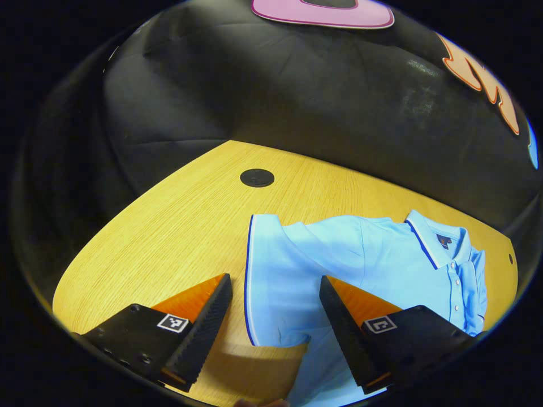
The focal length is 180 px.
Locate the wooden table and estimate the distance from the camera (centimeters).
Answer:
(170, 226), 17.5 centimeters

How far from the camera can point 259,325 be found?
10.6 cm

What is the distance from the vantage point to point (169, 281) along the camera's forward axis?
0.126 meters

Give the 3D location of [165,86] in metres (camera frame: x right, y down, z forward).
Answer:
(-0.240, -0.295, 0.267)

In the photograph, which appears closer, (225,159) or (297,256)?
(297,256)

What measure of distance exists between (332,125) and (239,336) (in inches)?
13.70

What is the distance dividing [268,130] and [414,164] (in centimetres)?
29.8

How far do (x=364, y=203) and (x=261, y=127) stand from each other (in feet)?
0.816

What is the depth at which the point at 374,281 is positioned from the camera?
144 millimetres

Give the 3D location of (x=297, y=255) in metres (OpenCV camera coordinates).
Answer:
(0.024, 0.054, 0.158)

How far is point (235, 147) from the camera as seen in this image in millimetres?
349

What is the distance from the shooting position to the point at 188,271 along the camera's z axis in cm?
13.8

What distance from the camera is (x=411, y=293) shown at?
0.407ft

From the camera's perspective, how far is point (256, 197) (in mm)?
230

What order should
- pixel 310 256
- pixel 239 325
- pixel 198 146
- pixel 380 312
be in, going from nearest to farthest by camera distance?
pixel 380 312 → pixel 239 325 → pixel 310 256 → pixel 198 146

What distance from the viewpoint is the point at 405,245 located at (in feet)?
0.581

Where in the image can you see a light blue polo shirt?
[368, 254]

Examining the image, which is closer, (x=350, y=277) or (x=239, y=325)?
(x=239, y=325)

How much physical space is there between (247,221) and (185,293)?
11.1cm
